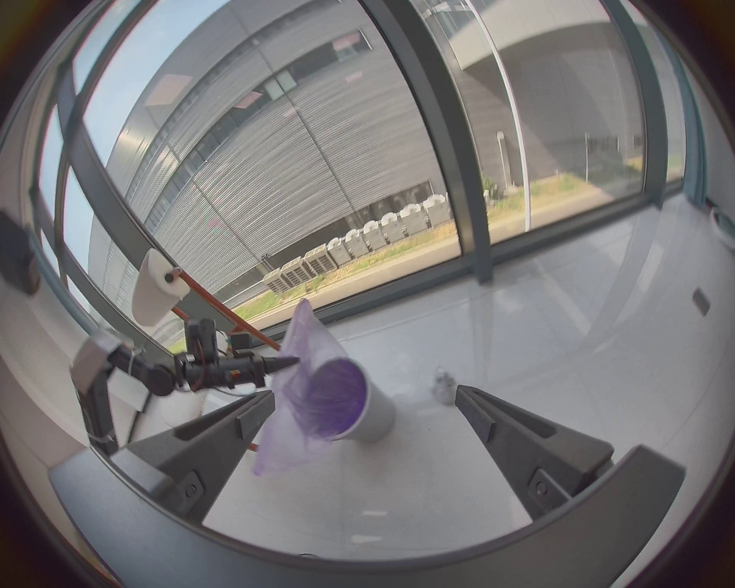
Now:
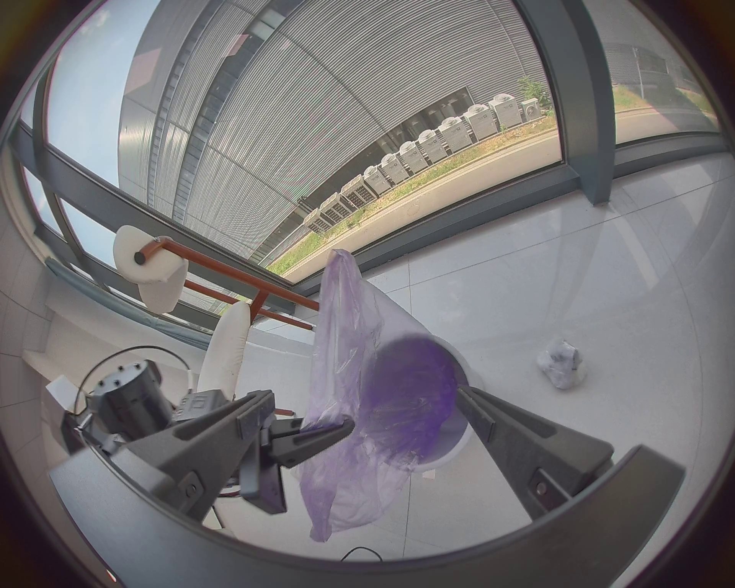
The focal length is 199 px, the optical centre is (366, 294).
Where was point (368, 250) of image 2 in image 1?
[320, 311]
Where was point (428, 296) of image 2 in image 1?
[359, 346]
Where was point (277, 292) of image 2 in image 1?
[250, 328]
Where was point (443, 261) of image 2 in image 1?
[372, 322]
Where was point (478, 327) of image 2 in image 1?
[390, 365]
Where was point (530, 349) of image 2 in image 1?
[424, 378]
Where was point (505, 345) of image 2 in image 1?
[407, 377]
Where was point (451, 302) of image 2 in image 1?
[374, 350]
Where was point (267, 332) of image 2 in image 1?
hidden
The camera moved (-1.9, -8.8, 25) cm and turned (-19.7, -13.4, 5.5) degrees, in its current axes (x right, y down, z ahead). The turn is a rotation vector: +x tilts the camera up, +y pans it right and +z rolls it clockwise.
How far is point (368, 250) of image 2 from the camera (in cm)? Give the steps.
Match in image 1: (320, 311)
Lens distortion: small
Without the rotation = (320, 311) rotated by (19.7, 13.4, -5.5) degrees = (366, 244)
Shift in y = 244 - 250 = -6 px, too small to triangulate
Depth by eye: about 82.9 cm
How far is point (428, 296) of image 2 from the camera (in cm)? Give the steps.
Match in image 1: (359, 346)
Lens distortion: small
Without the rotation = (359, 346) rotated by (19.7, 13.4, -5.5) degrees = (408, 275)
Shift in y = 275 - 296 = -21 px
Pixels from centre = 275 - 294 = -19 px
Depth = (focal length * move down - pixels from centre * move ahead) / shift = (199 * (-8.8) - (-19) * 25) / (-21) = (-1751.2 - (-475)) / (-21) = -1276.2 / (-21) = 60.8 cm
